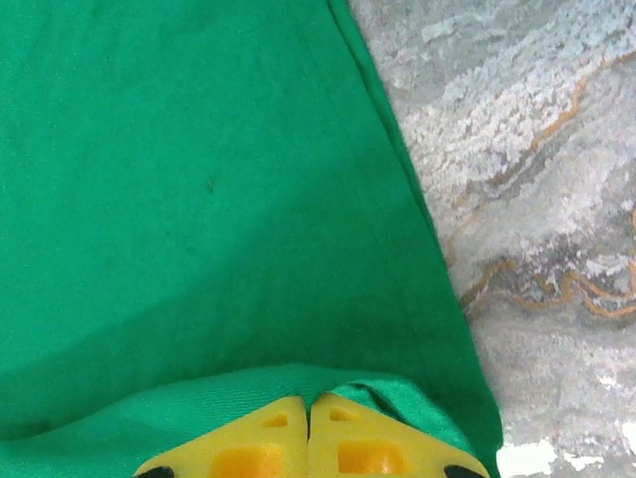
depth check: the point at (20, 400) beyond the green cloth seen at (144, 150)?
yes
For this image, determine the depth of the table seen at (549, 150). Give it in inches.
approx. 5.7 in
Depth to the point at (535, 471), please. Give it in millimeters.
approx. 158 mm
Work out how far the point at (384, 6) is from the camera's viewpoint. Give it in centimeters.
approx. 15.9 cm
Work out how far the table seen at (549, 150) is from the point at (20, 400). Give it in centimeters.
approx. 31.2 cm
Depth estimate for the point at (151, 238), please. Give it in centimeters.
approx. 20.9 cm
